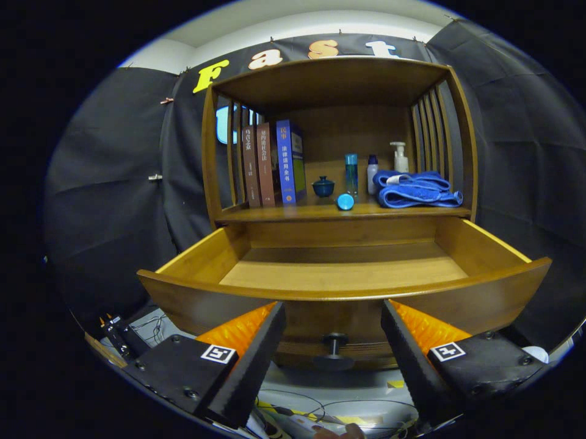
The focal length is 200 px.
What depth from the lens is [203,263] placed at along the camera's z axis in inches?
13.07

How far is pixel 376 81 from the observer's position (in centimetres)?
34.7

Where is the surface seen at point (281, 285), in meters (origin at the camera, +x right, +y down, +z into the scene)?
(-0.023, 0.131, 0.334)

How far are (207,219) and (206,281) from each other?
98.6 cm

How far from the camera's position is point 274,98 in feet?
1.579

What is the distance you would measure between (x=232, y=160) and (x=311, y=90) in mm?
301

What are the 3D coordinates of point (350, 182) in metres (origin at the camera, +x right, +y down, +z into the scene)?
(0.163, -0.126, 0.552)

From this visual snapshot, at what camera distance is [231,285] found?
1.159 ft

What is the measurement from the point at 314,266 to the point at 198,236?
1.145m

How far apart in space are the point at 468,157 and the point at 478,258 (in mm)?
215

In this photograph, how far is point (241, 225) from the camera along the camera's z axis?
1.540 feet

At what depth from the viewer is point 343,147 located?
0.608 meters

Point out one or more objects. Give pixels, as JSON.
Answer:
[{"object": "wooden drawer", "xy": [344, 292]}, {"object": "countertop", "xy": [304, 212]}, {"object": "knob", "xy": [334, 350]}]

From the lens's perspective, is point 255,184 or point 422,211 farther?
point 255,184

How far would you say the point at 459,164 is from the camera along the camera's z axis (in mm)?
642

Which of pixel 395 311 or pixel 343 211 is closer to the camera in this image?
pixel 395 311

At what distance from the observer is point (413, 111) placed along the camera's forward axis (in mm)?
482

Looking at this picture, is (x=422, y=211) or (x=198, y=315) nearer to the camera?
(x=198, y=315)
